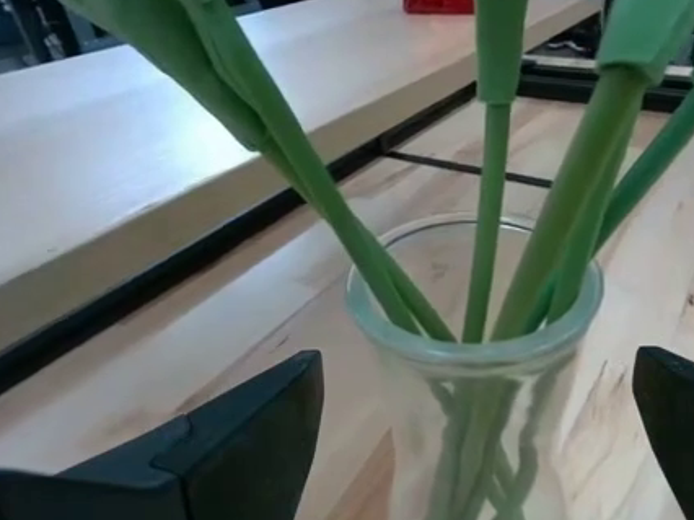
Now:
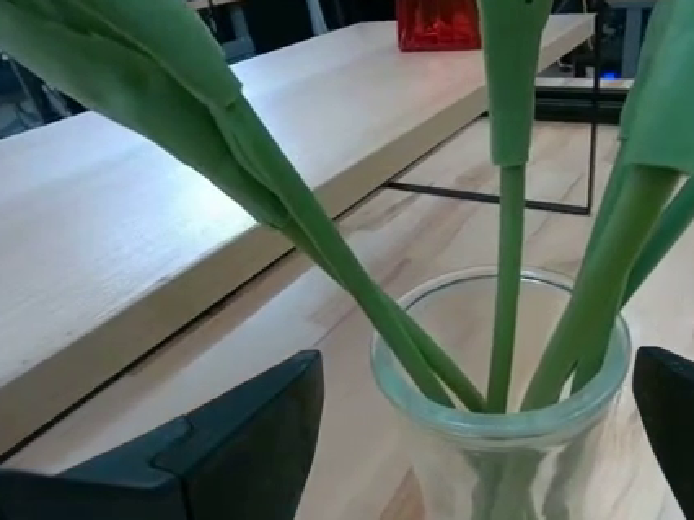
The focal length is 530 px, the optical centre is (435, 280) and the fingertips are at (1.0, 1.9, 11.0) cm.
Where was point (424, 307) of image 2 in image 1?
[403, 247]
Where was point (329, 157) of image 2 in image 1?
[325, 107]
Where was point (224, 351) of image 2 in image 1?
[212, 309]
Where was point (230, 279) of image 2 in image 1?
[218, 215]
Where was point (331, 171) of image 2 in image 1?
[326, 118]
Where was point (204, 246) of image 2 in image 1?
[194, 179]
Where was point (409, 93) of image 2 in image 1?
[409, 52]
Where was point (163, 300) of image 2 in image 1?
[148, 228]
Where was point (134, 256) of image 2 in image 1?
[124, 184]
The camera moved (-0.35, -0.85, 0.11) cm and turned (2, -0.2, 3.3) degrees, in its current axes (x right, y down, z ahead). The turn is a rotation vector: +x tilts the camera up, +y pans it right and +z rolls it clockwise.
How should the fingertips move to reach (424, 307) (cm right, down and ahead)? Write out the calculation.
In image 1: (403, 247)
Lens distortion: small
With the camera's turn undone = (403, 247) rotated by (-2, 0.2, -3.3) degrees = (404, 267)
Parallax in y = 267 - 307 = -40 px
Pixels from centre = 267 - 280 = -13 px
Depth = (focal length · move down - pixels from centre · move ahead) / parallax = (530 · (-0.85) - (-13) · 0.11) / (-40) = (-450.5 - (-1.43)) / (-40) = -449.07 / (-40) = 11.2 cm
Right of the camera = (x - centre x) · depth / focal length = (424 - 435) · 11.2 / 530 = -0.2 cm
Down from the camera = (y - centre y) · depth / focal length = (307 - 280) · 11.2 / 530 = 0.6 cm
Offset = (right, down, depth) - fingertips = (-0.2, 0.6, 11.2) - (1.0, 1.9, 11.0) = (-1.2, -1.3, 0.2) cm
Is that point where the fingertips would close? maybe
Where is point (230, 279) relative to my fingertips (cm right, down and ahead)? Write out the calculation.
In image 1: (218, 215)
Lens distortion: small
With the camera's turn undone = (218, 215) rotated by (-2, 0.2, -3.3) degrees = (218, 246)
Parallax in y = 246 - 279 = -33 px
Pixels from centre = 246 - 280 = -34 px
Depth = (focal length · move down - pixels from centre · move ahead) / parallax = (530 · (-0.85) - (-34) · 0.11) / (-33) = (-450.5 - (-3.74)) / (-33) = -446.76 / (-33) = 13.5 cm
Right of the camera = (x - centre x) · depth / focal length = (230 - 435) · 13.5 / 530 = -5.2 cm
Down from the camera = (y - centre y) · depth / focal length = (279 - 280) · 13.5 / 530 = 0.0 cm
Offset = (right, down, depth) - fingertips = (-5.2, 0.0, 13.5) - (1.0, 1.9, 11.0) = (-6.2, -1.9, 2.5) cm
Is that point where the fingertips would close? no
